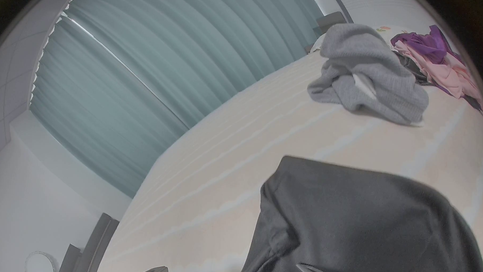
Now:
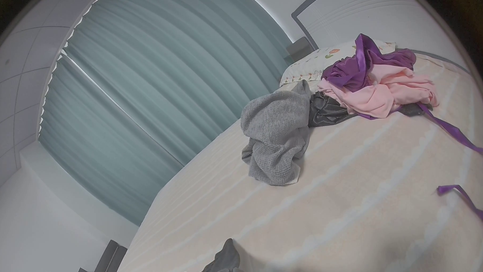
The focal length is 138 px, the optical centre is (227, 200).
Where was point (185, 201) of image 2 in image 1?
[204, 154]
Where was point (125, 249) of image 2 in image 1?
[118, 220]
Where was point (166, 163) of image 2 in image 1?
[168, 126]
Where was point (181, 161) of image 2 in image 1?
[186, 125]
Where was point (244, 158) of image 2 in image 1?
[311, 92]
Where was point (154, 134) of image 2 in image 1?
[157, 92]
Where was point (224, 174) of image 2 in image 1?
[277, 114]
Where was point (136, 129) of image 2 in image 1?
[137, 87]
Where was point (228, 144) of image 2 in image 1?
[261, 95]
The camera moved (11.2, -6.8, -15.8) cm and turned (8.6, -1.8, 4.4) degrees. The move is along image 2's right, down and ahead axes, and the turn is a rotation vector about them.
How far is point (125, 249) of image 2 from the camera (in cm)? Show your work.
Match in image 1: (118, 220)
Lens distortion: too large to triangulate
Estimated depth ≈ 185.2 cm
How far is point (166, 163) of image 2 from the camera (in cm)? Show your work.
Match in image 1: (168, 126)
Lens distortion: too large to triangulate
Estimated depth ≈ 154.8 cm
